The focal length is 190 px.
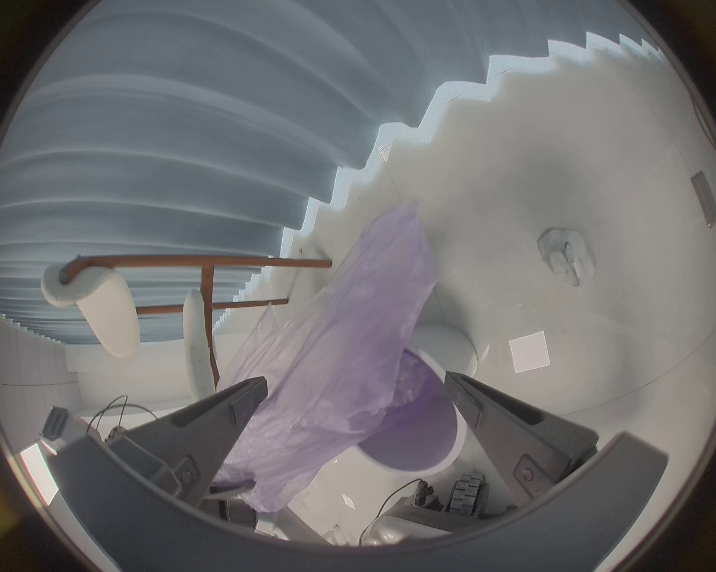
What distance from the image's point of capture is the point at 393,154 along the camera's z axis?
1.721 feet

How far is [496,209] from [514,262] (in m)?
0.120

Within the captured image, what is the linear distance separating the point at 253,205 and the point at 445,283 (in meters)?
0.666

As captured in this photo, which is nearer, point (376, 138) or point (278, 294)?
point (376, 138)

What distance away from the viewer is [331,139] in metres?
0.441

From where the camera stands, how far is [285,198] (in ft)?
2.155

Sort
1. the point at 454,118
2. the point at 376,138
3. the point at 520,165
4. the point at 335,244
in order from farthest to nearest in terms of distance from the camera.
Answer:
the point at 335,244 > the point at 376,138 > the point at 454,118 > the point at 520,165

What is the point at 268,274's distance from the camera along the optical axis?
1.024 metres

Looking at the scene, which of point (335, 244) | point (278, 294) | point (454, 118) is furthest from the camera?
point (278, 294)

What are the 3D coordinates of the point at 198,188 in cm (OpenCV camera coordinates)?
(-49.2, -30.2, 44.7)

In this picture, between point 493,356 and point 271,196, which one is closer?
point 493,356

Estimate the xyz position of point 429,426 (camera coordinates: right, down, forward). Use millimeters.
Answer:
(136, 270, 315)

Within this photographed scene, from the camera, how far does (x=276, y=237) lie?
82.1cm

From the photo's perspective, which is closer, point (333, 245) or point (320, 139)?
point (320, 139)

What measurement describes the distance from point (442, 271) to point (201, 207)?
2.446ft

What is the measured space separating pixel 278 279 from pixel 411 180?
764mm

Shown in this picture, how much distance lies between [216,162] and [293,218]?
0.381 m

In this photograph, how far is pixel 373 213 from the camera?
1.872 feet

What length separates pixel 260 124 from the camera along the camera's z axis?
13.01 inches

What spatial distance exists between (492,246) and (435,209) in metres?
0.165

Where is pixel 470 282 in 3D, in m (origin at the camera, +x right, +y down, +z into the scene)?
(0.240, -0.011, 0.382)

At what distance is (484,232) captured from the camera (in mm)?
363

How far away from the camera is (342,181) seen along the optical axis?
2.197 ft
